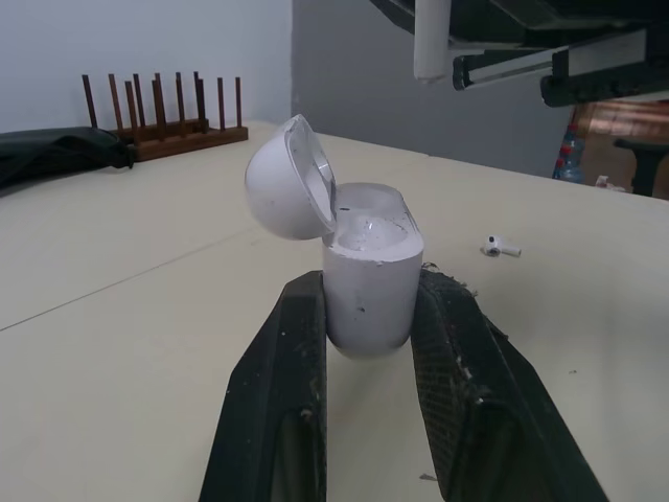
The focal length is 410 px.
The estimated depth of the white earbud case at (366,276) from the camera is 0.078 metres.
With the spot at pixel (482,363) set to zero depth, the spot at pixel (37,157) sits at 0.363 metres.
In this image, the depth of the spot at pixel (167,135) is roughly 0.593 metres.
A straight line from the white earbud case at (366,276) to the spot at pixel (239,234) would be 0.282 metres long.
The camera's distance to the spot at pixel (91,315) comes out to 0.240 metres.
Seen from the camera, of the spot at pixel (239,234) and the spot at pixel (587,96) the further one is the spot at pixel (239,234).
